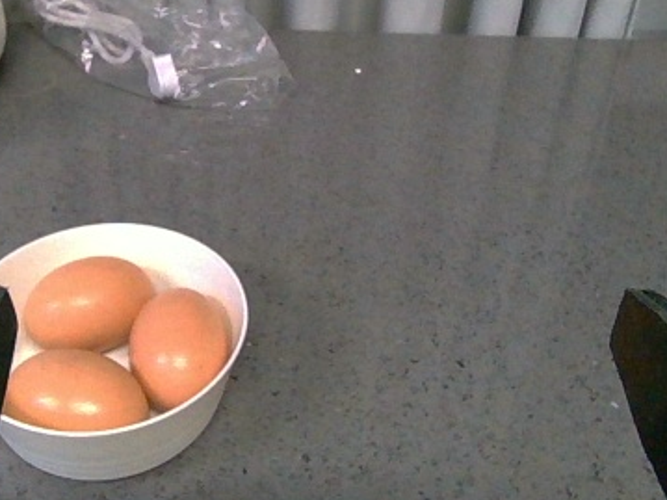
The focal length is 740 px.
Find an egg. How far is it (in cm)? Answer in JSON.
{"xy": [84, 305], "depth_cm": 32.0}
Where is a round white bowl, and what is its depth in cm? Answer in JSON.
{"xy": [175, 259], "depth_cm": 35.0}
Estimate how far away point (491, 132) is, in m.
0.54
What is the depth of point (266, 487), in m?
0.29
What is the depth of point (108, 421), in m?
0.27
